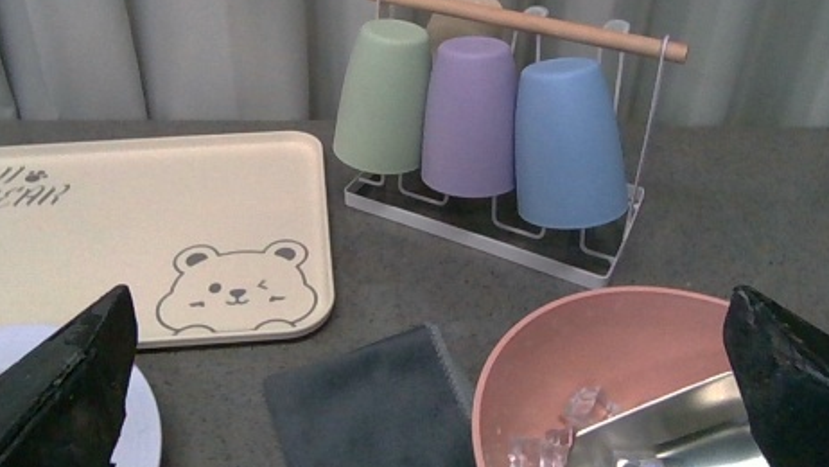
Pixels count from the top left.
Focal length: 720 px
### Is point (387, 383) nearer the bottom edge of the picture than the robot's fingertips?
yes

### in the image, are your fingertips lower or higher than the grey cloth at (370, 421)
higher

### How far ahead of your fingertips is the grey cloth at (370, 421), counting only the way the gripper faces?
8.3 inches

